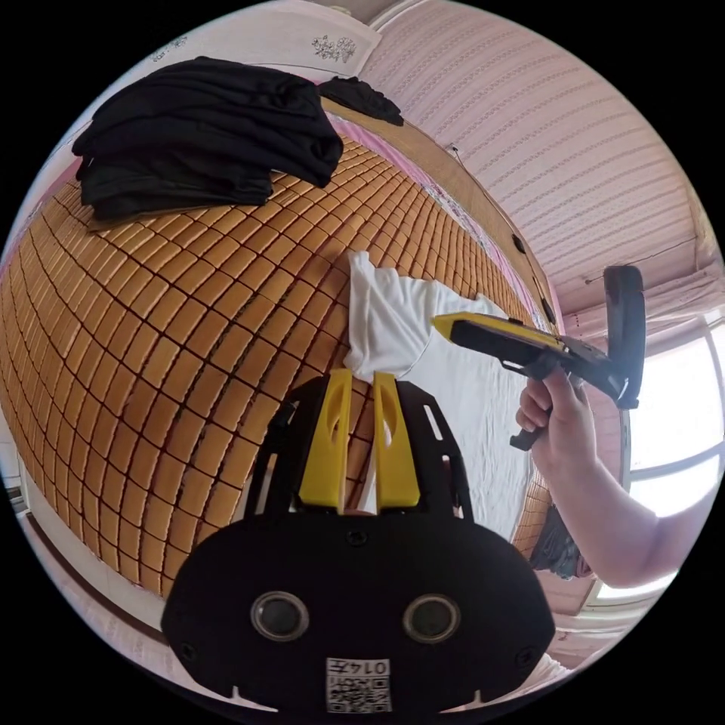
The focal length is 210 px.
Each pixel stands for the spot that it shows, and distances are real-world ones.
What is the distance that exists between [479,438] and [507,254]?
86.6cm

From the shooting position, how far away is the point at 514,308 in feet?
1.910

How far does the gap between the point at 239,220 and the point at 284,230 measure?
0.059 metres

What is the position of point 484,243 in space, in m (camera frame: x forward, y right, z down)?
(0.593, 0.412, -0.436)

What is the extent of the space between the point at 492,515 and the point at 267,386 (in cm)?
46.3

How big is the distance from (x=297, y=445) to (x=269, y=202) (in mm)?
305

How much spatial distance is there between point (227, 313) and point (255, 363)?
2.22 inches

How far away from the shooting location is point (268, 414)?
176 mm

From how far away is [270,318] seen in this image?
0.641 ft

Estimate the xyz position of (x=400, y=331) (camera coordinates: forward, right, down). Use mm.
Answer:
(269, 45, -49)

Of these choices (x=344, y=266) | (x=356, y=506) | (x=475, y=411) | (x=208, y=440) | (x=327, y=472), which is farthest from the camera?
(x=475, y=411)

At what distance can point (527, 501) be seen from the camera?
429 mm

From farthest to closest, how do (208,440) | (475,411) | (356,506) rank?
(475,411)
(356,506)
(208,440)

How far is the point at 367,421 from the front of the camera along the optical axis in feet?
0.743

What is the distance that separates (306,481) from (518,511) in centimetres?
59.7

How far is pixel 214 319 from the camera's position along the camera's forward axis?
0.164 m

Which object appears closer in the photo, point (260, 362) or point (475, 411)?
point (260, 362)

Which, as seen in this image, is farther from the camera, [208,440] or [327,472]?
[208,440]

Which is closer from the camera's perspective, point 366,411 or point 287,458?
point 287,458

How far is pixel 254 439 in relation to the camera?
6.50 inches

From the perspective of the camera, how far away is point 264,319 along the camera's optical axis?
0.192 metres

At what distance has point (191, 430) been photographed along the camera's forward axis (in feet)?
0.455

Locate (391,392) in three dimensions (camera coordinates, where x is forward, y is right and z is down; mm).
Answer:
(104, 13, 11)
